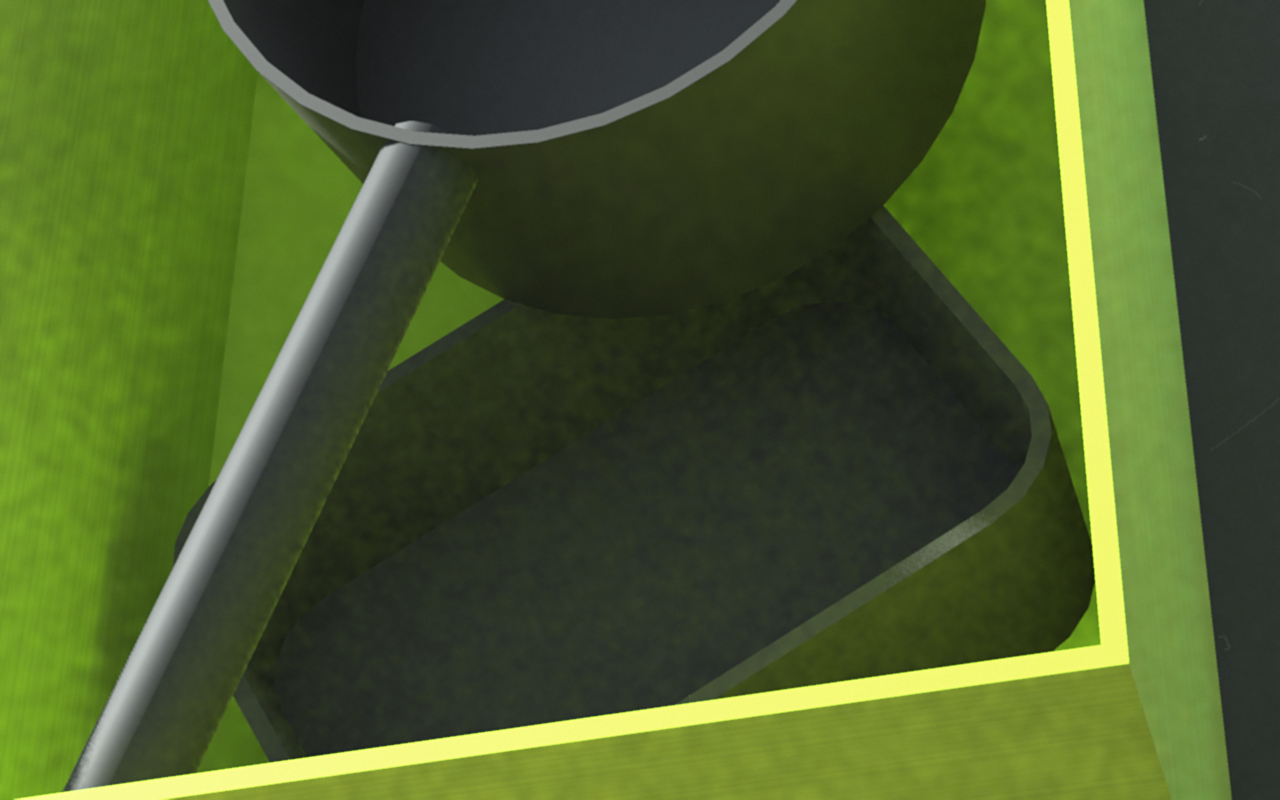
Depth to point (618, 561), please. 79.4 centimeters
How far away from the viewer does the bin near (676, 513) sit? 79.7 centimeters
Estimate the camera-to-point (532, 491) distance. 81.4 centimeters
